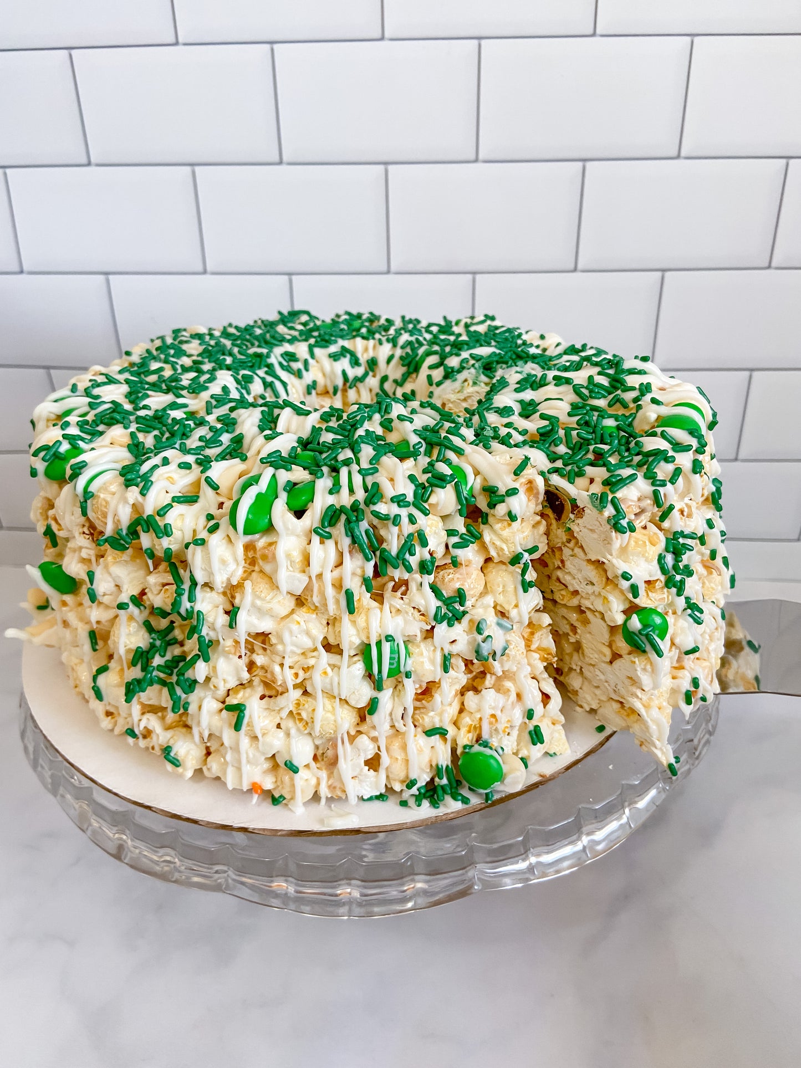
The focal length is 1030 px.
Taking depth into account, what's the distance between point [465, 584] and the round cake located at [377, 552] in cm? Digits only.
3.5

Between the glass cake stand located at [383, 856] and the round cardboard cake board located at [210, 792], what's the distance in cm? Digits only.
6.5

From this vantage point, how far off is the round cardboard cake board located at [210, 792] in cm? Digits only.
36.6

Which one is deeper in the image, point [745, 824] or the glass cake stand?
point [745, 824]

How far does point [47, 466] sit from point [745, 824] in cm? Digits only.
32.1

From this vantage point, how far off is the round cake located at [377, 552] in cm? Digits only.
34.1

Estimate the distance between the camera and point [527, 729]. Use cm. Digits only.
37.2

Is the separation between point [465, 584] and the camera under 60 cm?
Yes.

